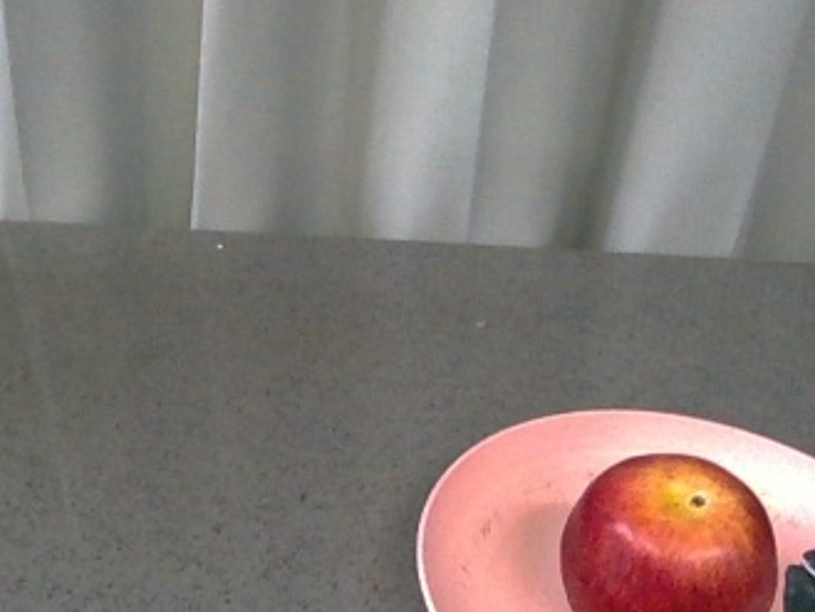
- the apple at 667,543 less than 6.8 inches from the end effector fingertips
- No.
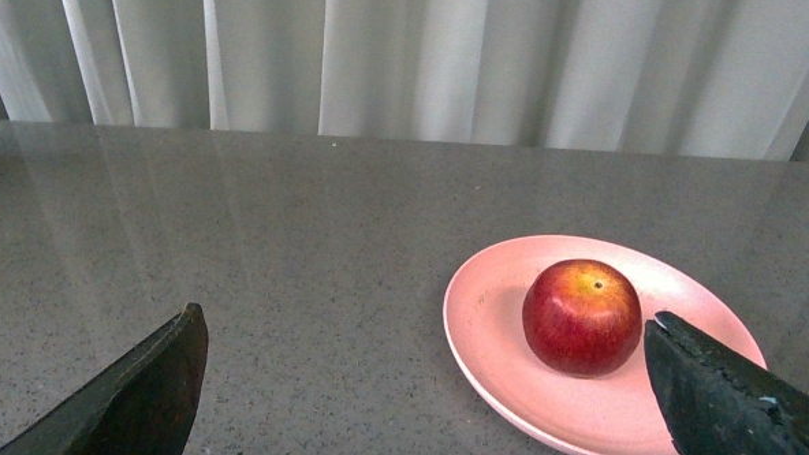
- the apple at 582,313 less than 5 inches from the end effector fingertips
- No.
